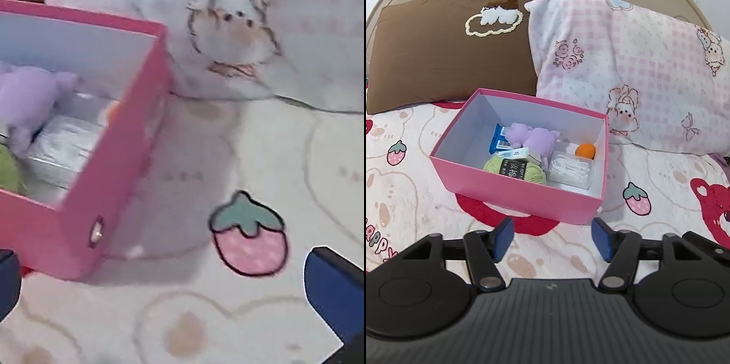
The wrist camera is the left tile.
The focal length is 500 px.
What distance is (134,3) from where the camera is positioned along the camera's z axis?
0.460 m

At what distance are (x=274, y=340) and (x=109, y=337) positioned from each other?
11.9 centimetres

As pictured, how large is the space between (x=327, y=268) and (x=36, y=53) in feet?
1.418

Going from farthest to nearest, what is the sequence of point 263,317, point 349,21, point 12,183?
point 349,21
point 12,183
point 263,317

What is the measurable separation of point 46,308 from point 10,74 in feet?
0.739

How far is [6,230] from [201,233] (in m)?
0.156

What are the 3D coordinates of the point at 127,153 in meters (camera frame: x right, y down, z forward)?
(-0.043, -0.022, 0.395)

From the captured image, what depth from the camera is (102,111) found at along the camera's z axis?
1.625 ft

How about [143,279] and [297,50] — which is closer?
[143,279]

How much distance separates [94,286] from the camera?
0.379 metres

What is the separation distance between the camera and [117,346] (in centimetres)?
34.7

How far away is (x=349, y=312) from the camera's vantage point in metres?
0.112

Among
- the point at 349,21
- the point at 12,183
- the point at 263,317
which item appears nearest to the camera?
the point at 263,317

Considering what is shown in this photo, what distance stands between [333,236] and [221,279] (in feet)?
0.330

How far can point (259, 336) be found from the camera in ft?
1.148

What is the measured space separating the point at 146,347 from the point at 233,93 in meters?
0.266

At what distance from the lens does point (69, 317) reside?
14.24 inches

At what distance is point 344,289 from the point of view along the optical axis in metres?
0.114

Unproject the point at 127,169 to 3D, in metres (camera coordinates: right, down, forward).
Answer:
(-0.044, -0.010, 0.407)

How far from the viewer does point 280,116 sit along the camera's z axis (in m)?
0.485

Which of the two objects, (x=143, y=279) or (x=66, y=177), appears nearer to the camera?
(x=143, y=279)

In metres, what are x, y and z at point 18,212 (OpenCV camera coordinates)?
(-0.106, 0.021, 0.316)

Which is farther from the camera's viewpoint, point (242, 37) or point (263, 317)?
point (242, 37)
